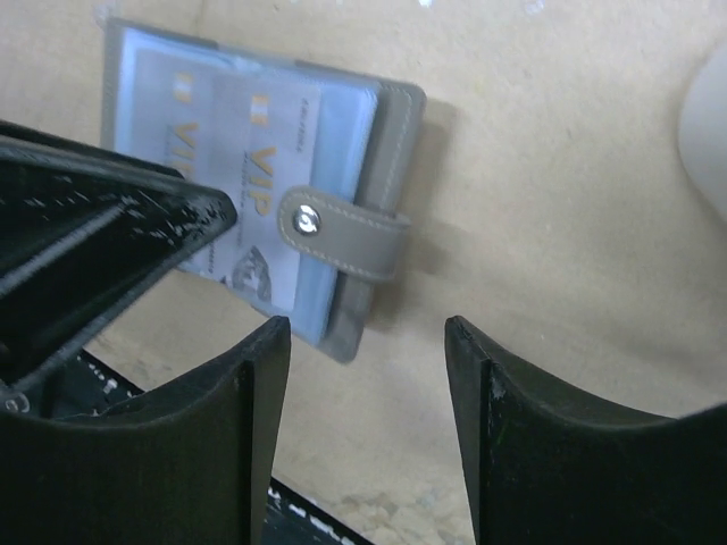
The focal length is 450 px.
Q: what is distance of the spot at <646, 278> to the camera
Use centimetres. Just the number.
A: 15.2
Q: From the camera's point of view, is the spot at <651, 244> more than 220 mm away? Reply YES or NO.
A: NO
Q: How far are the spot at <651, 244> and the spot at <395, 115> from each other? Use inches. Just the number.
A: 3.8
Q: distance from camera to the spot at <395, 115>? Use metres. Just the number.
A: 0.146
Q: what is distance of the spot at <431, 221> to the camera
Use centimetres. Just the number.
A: 17.4
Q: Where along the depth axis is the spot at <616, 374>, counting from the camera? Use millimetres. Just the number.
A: 163
